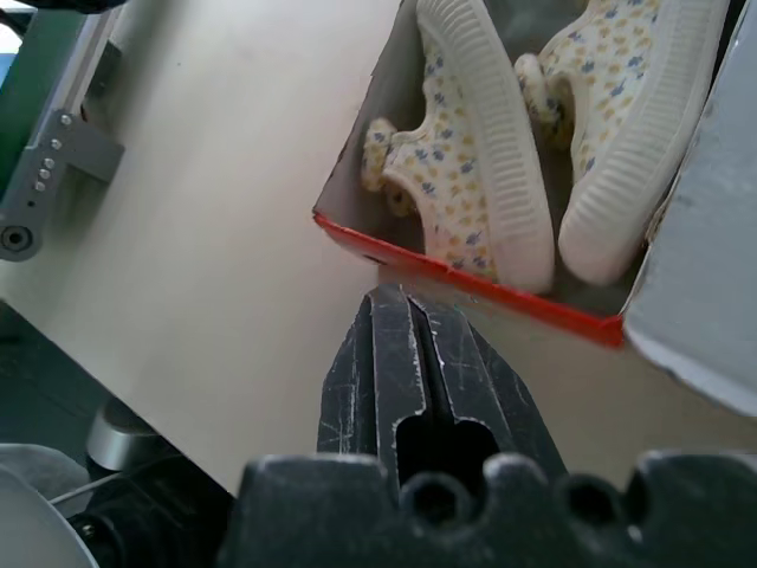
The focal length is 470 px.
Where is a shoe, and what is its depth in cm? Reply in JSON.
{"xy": [468, 172], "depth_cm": 21.7}
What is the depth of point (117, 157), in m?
0.401
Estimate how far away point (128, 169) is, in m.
0.390
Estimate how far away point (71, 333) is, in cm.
36.3
